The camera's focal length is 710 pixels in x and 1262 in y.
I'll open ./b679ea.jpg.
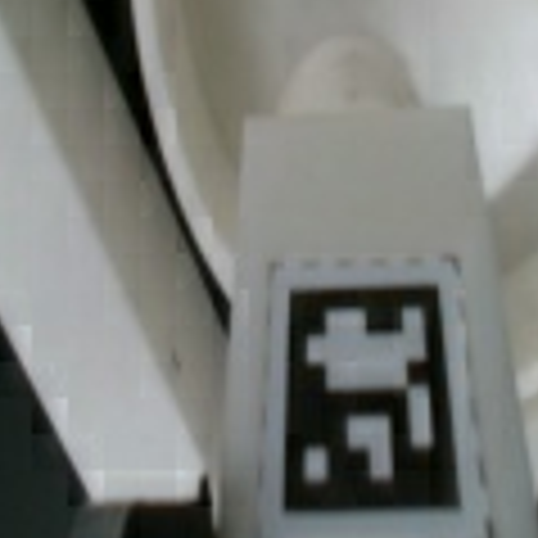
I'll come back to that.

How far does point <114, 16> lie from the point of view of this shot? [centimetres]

14.6

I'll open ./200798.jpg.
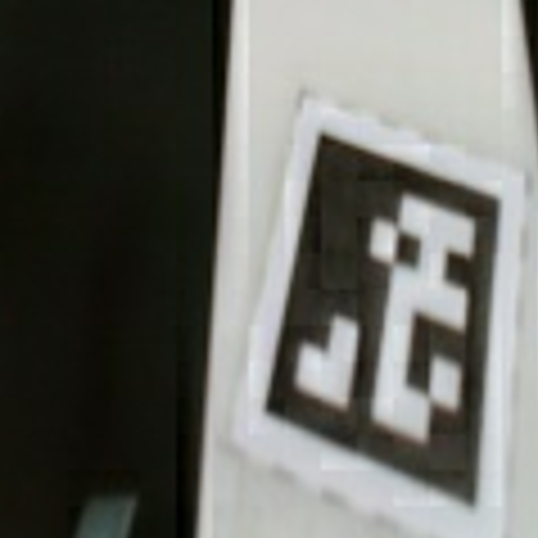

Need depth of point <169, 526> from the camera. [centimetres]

9.7

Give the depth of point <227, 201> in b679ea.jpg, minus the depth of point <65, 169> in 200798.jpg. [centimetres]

2.6

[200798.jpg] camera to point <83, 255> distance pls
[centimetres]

11.7

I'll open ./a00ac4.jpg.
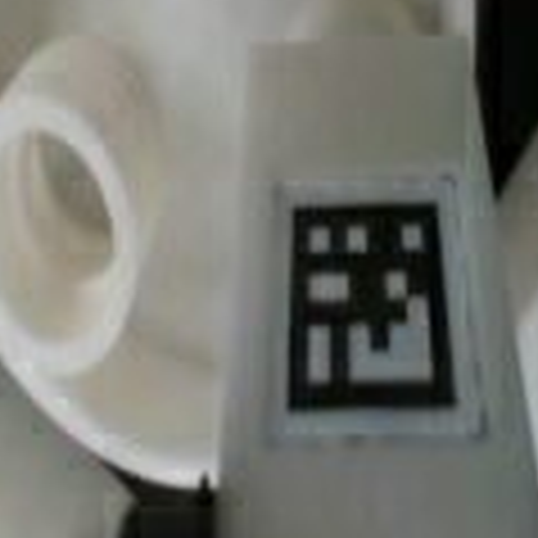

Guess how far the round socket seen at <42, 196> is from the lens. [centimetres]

15.6

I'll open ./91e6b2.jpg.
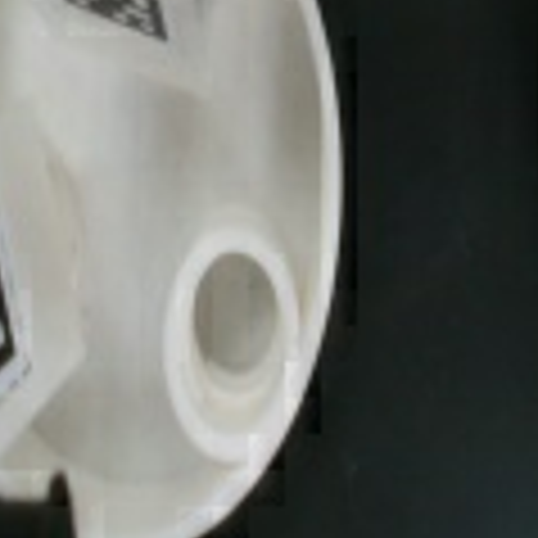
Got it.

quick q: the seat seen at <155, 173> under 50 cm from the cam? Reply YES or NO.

YES

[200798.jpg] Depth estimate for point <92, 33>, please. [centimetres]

13.2

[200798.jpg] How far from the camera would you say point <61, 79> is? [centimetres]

12.9

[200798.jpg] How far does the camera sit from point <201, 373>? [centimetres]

10.9

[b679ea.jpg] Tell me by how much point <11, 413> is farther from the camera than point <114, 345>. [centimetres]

3.8

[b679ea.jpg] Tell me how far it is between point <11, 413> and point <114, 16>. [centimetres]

6.1

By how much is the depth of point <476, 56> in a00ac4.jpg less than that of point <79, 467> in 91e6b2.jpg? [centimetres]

6.0

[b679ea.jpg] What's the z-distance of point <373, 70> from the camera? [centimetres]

14.1

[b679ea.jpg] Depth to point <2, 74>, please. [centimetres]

12.2

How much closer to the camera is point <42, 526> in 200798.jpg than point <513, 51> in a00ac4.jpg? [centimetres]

3.9

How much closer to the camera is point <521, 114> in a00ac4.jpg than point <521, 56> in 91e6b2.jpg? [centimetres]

4.6

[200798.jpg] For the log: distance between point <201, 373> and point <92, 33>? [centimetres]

4.6

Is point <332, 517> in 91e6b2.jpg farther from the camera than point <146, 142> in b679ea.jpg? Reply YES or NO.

YES

